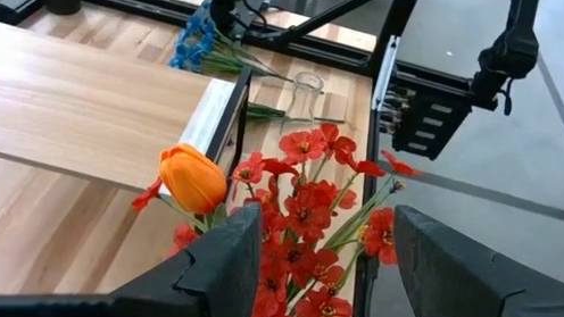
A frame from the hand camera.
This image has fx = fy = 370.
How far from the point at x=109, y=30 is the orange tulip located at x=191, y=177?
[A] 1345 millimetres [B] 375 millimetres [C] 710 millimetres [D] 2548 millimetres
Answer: C
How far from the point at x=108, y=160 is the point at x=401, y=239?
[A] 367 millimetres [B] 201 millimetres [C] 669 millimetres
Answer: A
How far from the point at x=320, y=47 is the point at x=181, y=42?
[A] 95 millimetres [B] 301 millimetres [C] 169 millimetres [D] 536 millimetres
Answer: B
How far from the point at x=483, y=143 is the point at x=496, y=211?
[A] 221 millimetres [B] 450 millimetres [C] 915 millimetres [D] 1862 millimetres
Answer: B
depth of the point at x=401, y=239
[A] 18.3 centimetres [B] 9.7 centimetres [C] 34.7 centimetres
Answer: B
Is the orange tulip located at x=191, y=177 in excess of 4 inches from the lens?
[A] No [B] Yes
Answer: B
